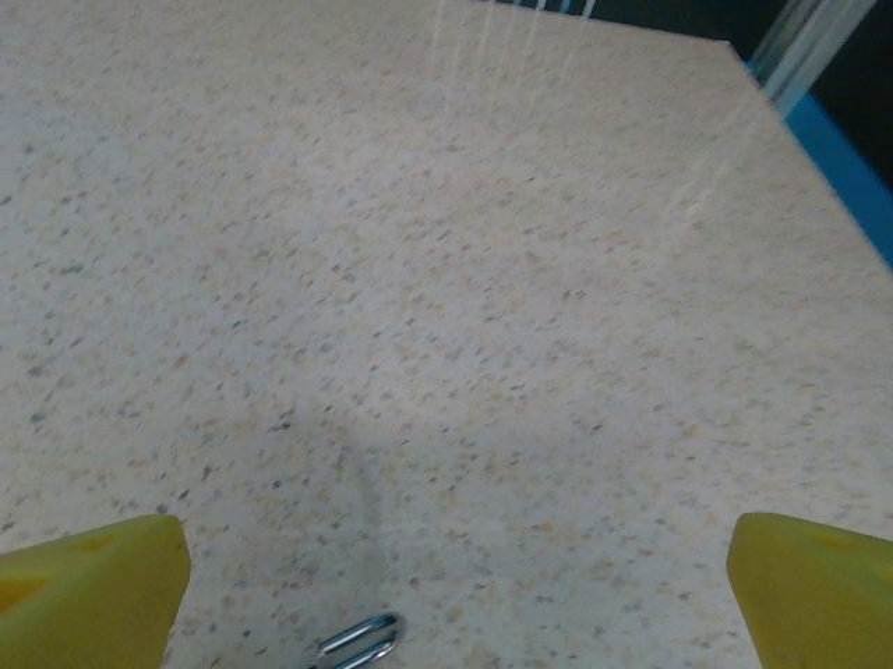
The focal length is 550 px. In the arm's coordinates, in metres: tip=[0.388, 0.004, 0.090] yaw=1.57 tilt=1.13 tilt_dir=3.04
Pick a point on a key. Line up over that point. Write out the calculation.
Key: at (357, 639)
Going straight down, the gripper lands at: (401, 628)
Offset right in the image ~ -0.012 m
Offset up in the image ~ -0.003 m
Image right, in the arm's axes = (cos(yaw), sin(yaw)) = (cos(1.57), sin(1.57)) = (0.001, 1.000)
Image up, in the arm's axes = (-sin(yaw), cos(yaw)) = (-1.000, 0.001)
Move = offset right * image right + offset up * image up = -0.012 * (0.001, 1.000) + (-0.003) * (-1.000, 0.001) = (0.003, -0.012) m
New position = tip + move = (0.388, 0.004) + (0.003, -0.012) = (0.391, -0.008) m
Length of the move = sqrt(0.003**2 + (-0.012)**2) = 0.012 m
Lined up before the move (within 0.02 m)? 0.012 < 0.02, so yes
